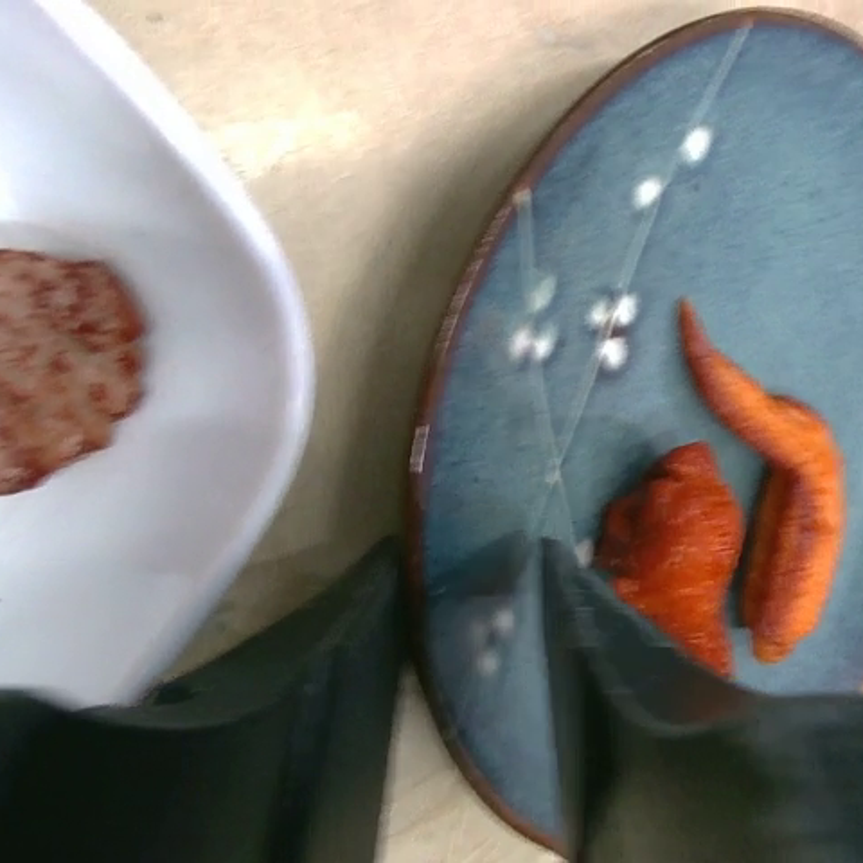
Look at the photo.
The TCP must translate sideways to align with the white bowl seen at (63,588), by 0.052 m to the left.
